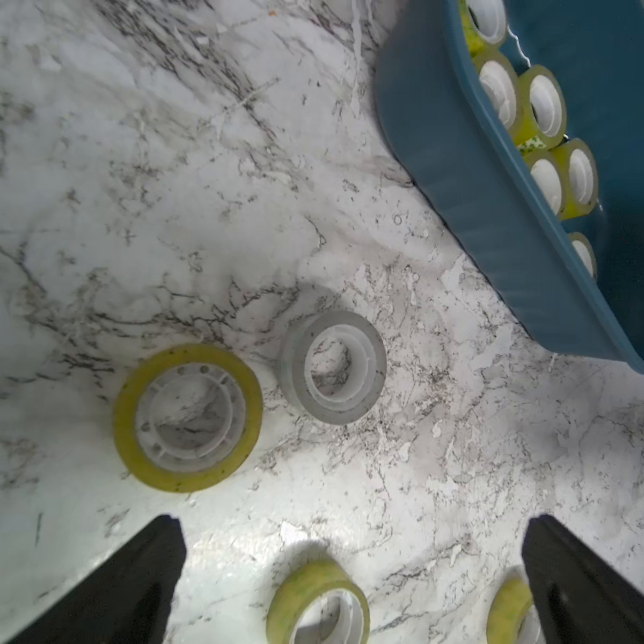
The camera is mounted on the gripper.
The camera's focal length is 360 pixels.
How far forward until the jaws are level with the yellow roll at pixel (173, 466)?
Around 2.6 cm.
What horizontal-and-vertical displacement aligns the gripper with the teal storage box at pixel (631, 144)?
Right 19.4 cm, up 8.2 cm.
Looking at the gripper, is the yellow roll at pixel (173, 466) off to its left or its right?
Left.
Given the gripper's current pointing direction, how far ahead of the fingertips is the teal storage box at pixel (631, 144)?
Around 21.1 cm.
